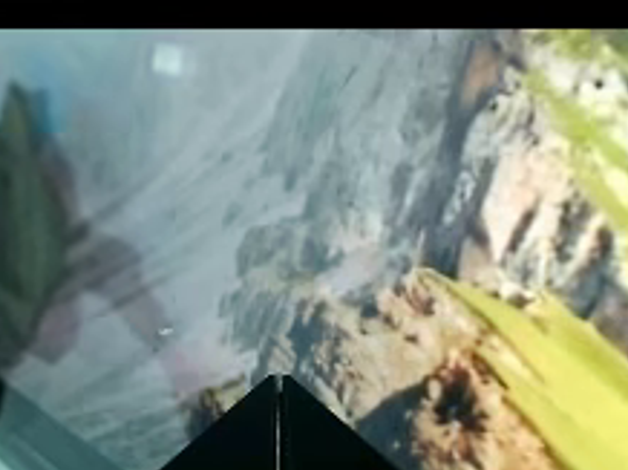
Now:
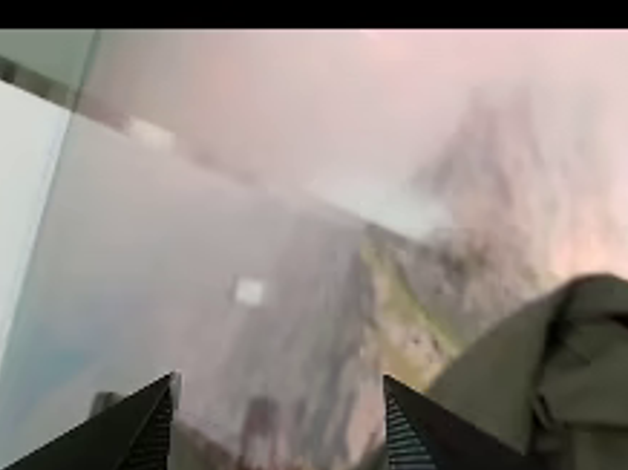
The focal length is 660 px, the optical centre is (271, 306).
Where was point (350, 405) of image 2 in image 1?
[484, 174]
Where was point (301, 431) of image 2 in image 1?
[405, 208]
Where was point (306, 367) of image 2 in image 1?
[409, 129]
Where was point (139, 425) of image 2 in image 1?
on the gripper
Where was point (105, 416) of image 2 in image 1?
on the gripper
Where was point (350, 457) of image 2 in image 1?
[487, 236]
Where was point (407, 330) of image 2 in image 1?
[581, 74]
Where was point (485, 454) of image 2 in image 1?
on the gripper
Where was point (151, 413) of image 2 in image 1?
on the gripper
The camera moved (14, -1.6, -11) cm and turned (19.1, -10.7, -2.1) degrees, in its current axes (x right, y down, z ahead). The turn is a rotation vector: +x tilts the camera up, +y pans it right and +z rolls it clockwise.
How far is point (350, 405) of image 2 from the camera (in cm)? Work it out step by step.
In image 1: (484, 174)
Lens distortion: small
Corrected for the turn = (484, 174) rotated by (-19.1, 10.7, 2.1) degrees = (630, 406)
Parallax in x = 630 - 350 = 280 px
Pixels from centre = 630 - 271 = 359 px
Depth = (focal length * move right - pixels from centre * move ahead) / parallax = (660 * 14 - 359 * (-11)) / 280 = (9240 - (-3949)) / 280 = 13189 / 280 = 47.1 cm
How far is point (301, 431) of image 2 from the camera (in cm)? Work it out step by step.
In image 1: (405, 208)
Lens distortion: small
Corrected for the turn = (405, 208) rotated by (-19.1, 10.7, 2.1) degrees = (542, 439)
Parallax in x = 542 - 301 = 241 px
Pixels from centre = 542 - 271 = 271 px
Depth = (focal length * move right - pixels from centre * move ahead) / parallax = (660 * 14 - 271 * (-11)) / 241 = (9240 - (-2981)) / 241 = 12221 / 241 = 50.7 cm
